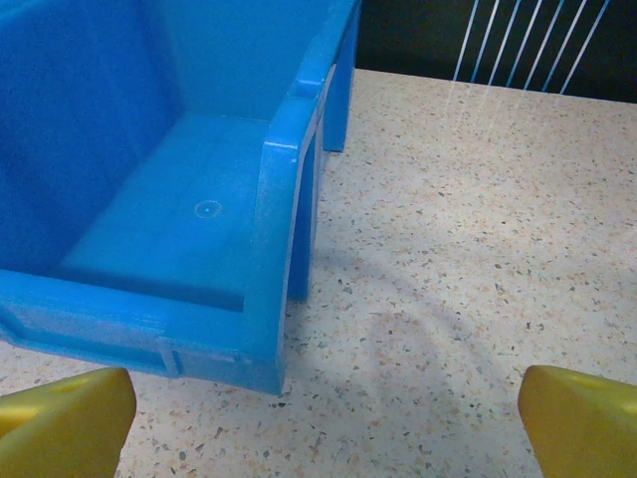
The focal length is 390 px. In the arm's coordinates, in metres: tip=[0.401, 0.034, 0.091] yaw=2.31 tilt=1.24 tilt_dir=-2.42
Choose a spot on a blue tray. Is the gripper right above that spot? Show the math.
Blue tray: pixel (169, 126)
Where the gripper would land: (314, 477)
Error right in the image ~ -0.118 m
Error up in the image ~ 0.239 m
Image right, in the arm's axes = (cos(yaw), sin(yaw)) = (cos(2.31), sin(2.31)) = (-0.674, 0.739)
Image up, in the arm's axes = (-sin(yaw), cos(yaw)) = (-0.739, -0.674)
Move = error right * image right + error up * image up = -0.118 * (-0.674, 0.739) + 0.239 * (-0.739, -0.674) = (-0.097, -0.248) m
Target = tip + move = (0.401, 0.034) + (-0.097, -0.248) = (0.304, -0.214) m
Distance to move = sqrt((-0.097)**2 + (-0.248)**2) = 0.266 m
Lined up (within 0.02 m)? 0.266 >= 0.02, so no
